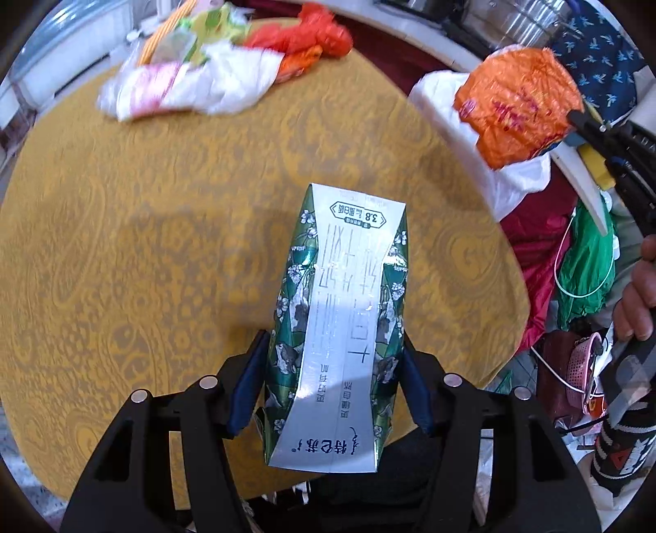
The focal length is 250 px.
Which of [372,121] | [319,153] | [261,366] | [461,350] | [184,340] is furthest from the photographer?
[372,121]

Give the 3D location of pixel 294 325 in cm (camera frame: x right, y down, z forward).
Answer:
(-1.3, 2.3, 9.5)

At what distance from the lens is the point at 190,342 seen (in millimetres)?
143

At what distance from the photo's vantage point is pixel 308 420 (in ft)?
0.277

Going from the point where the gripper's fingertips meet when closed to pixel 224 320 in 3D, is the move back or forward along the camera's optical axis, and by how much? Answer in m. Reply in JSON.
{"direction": "forward", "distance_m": 0.022}

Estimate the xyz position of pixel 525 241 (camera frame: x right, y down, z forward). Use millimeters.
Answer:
(609, -75, 604)

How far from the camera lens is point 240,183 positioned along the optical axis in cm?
18.6

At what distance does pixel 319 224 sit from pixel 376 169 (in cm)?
13.8

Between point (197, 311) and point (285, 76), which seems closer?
point (197, 311)

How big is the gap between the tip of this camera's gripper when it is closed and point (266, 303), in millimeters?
52

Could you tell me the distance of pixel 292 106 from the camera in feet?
0.733

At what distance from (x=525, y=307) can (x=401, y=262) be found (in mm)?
199

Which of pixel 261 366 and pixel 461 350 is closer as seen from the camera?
pixel 261 366

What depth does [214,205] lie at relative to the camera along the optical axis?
0.578ft

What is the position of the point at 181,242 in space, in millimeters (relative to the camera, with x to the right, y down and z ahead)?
(-109, -17, 163)

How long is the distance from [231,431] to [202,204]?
0.166m

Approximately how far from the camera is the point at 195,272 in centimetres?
15.8

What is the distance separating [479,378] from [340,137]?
24.9cm

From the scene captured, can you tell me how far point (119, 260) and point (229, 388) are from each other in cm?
15.9

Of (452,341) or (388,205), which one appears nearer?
(388,205)

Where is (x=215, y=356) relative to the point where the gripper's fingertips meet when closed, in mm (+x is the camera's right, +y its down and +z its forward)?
(-73, 24, 13)

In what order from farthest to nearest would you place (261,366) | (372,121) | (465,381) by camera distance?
(372,121), (261,366), (465,381)

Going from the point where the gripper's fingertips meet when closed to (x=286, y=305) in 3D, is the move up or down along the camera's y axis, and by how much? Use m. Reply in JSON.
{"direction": "up", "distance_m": 0.019}

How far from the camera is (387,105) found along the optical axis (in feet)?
0.827

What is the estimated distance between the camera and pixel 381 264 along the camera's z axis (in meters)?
0.103

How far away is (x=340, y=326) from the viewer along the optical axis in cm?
9.6

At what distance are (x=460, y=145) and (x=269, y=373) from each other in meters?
0.288
